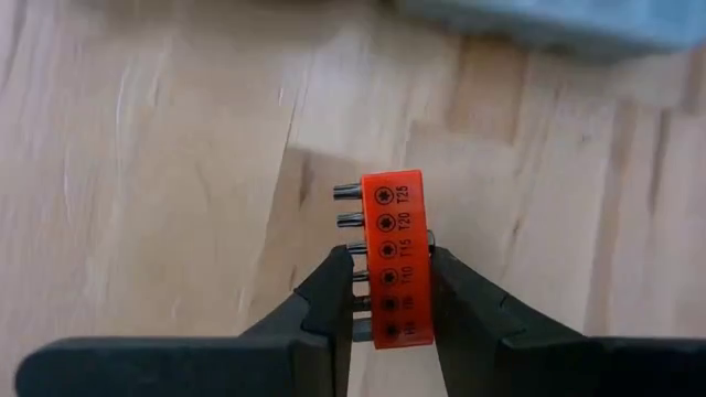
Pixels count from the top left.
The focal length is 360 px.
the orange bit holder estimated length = 1.9 inches.
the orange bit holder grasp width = 0.7 inches.
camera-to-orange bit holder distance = 4.0 inches.
